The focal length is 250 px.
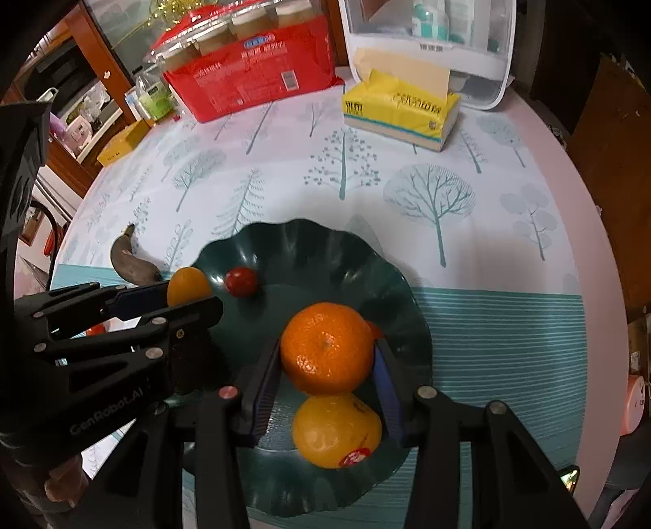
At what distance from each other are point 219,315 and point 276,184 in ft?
0.59

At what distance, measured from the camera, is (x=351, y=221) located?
8.88 inches

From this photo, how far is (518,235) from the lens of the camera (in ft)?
0.62

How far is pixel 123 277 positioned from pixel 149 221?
10.3 centimetres

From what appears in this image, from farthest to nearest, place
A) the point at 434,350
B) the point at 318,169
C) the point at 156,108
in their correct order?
the point at 156,108
the point at 318,169
the point at 434,350

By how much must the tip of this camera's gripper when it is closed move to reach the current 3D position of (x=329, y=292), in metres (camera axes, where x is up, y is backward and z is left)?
(0.027, -0.066, -0.001)

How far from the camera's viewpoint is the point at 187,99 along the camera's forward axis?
31.0cm

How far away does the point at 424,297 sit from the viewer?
18.7 cm

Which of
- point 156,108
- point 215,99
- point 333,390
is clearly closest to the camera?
point 333,390

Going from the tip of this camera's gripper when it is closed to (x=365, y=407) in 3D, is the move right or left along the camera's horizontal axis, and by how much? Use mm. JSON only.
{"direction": "right", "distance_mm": 22}

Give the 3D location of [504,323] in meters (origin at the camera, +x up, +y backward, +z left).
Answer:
(-0.036, -0.165, -0.147)

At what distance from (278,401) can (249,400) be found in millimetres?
110

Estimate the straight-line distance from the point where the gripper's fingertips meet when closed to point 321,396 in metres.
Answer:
0.03

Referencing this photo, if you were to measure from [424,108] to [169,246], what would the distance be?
33.8cm

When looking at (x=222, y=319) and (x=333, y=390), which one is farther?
(x=222, y=319)

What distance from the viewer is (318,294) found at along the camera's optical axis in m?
0.20

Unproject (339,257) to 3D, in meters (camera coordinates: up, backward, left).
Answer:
(0.018, -0.194, -0.010)

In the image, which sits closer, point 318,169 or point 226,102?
point 318,169

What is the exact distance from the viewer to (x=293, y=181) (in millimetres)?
260

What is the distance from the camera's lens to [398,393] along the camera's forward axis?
2.98 inches

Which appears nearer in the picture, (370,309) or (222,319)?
(370,309)

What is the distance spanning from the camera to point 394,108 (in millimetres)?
224

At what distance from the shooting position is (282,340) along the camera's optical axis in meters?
0.11

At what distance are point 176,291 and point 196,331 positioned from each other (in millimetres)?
35

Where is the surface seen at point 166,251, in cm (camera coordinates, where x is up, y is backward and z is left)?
(3.5, -25.8, 19.5)

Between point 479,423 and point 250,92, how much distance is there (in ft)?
1.62

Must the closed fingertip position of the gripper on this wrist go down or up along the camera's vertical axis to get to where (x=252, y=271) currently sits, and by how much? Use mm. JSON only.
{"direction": "up", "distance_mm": 43}
